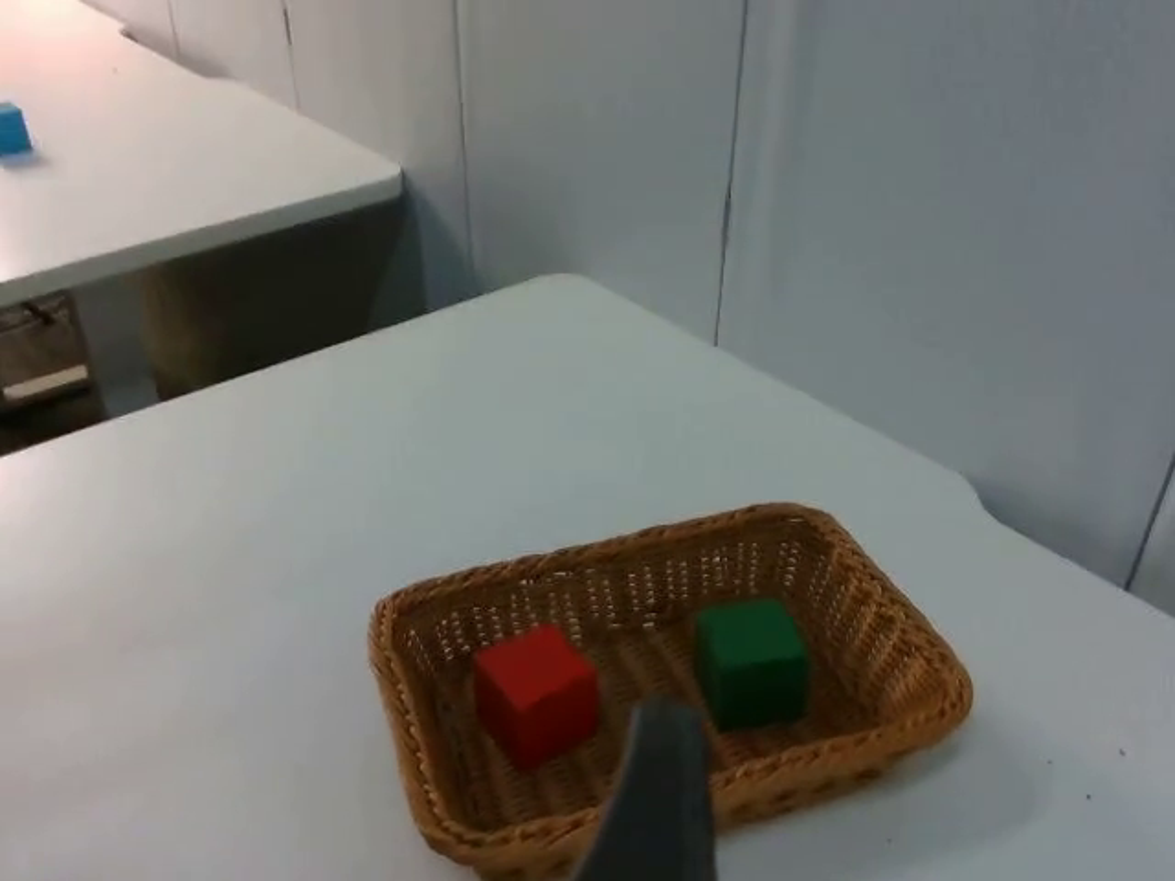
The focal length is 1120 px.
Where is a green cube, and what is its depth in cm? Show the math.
Location: (748, 643)
Edge pixels: (741, 602), (761, 723)
Size in pixels = √((761 - 741)² + (723 - 602)²) = 123 px
Physical size ≈ 6.8 cm
Depth = focal length × physical size / size in pixels = 1120 × 6.8 / 123 = 61.9 cm
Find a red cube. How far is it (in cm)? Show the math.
Location: (537, 689)
Edge pixels: (510, 640), (565, 750)
Size in pixels = √((565 - 510)² + (750 - 640)²) = 123 px
Physical size ≈ 6.7 cm
Depth = focal length × physical size / size in pixels = 1120 × 6.7 / 123 = 61.0 cm
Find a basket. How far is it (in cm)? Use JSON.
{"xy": [891, 687], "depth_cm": 62.6}
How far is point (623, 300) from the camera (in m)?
1.084
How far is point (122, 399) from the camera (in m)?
1.292
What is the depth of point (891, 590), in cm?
64.3
